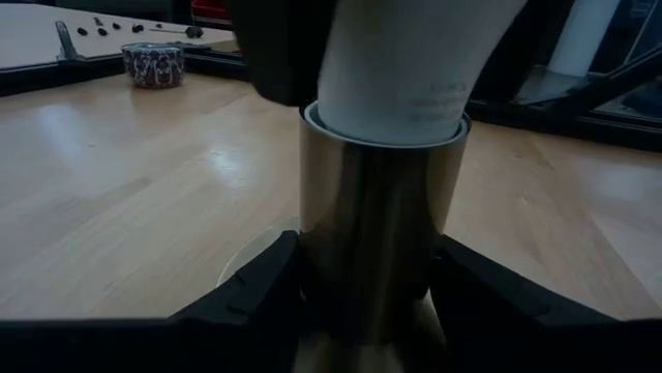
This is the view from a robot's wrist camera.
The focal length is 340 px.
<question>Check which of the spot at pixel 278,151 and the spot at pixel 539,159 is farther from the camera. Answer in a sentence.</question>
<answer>Of the two, the spot at pixel 278,151 and the spot at pixel 539,159, the farther is the spot at pixel 539,159.</answer>
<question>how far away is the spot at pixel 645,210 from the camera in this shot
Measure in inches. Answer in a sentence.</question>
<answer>The spot at pixel 645,210 lies at roughly 9.1 inches from the camera.</answer>
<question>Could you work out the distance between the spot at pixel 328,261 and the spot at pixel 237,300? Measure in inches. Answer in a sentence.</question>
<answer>The straight-line distance between the spot at pixel 328,261 and the spot at pixel 237,300 is 1.2 inches.</answer>
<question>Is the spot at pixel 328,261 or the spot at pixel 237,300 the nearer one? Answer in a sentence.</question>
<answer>Of the spot at pixel 237,300 and the spot at pixel 328,261, the one nearer the lens is the spot at pixel 237,300.</answer>
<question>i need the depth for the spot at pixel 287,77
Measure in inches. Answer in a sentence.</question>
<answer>The estimated depth of the spot at pixel 287,77 from the camera is 2.4 inches.</answer>
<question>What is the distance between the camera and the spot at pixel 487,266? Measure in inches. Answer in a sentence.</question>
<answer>The depth of the spot at pixel 487,266 is 3.1 inches.</answer>
